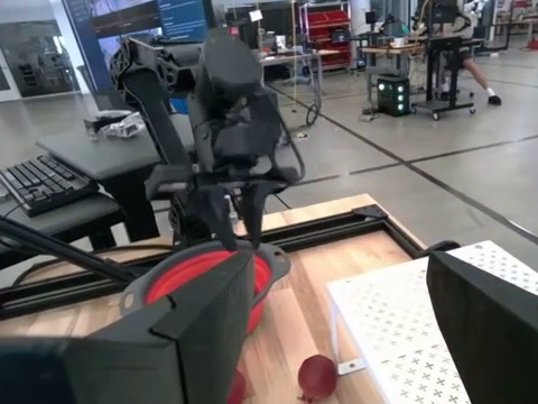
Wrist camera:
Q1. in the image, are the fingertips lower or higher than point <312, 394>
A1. In the image, the fingertips appear higher than point <312, 394>.

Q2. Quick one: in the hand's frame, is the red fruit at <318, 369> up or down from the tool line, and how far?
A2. Go 276 millimetres down.

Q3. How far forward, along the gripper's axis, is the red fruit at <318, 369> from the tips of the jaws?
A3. Around 231 millimetres to go.

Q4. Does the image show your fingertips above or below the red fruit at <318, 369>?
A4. The fingertips appear above the red fruit at <318, 369> in the image.

